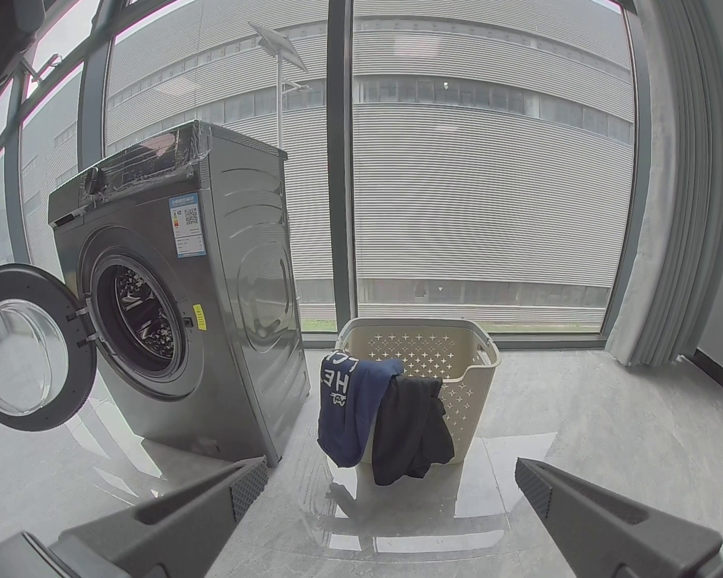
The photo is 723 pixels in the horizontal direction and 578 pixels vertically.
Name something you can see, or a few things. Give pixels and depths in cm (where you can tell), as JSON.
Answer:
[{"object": "blue shirt", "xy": [348, 406], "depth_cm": 50.6}, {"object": "curtain", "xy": [672, 159]}, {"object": "grey washing machine", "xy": [231, 273], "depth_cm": 50.9}, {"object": "black garment", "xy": [410, 427], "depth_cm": 50.9}, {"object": "cream laundry basket", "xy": [465, 344], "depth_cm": 72.9}]

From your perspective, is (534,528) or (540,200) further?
(540,200)

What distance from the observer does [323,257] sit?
48.38 inches

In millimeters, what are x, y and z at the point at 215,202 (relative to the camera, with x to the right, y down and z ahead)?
(-265, -163, 455)

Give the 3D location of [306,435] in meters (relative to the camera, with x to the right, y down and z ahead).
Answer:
(-0.182, 0.461, 0.766)

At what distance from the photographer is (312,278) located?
49.96 inches

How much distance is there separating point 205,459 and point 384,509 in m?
0.563

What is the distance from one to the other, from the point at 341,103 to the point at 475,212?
0.711 m

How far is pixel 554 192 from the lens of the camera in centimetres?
104.5

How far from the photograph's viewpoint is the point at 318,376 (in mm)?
1090

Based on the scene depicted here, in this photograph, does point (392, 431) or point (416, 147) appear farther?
point (416, 147)

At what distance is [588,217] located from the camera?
3.451ft

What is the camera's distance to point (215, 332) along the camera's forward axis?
1.624ft

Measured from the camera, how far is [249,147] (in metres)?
0.556

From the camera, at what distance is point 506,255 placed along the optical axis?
1162mm

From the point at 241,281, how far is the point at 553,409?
108.8cm

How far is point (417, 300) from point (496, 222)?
1.719ft

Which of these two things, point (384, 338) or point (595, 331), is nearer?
point (384, 338)
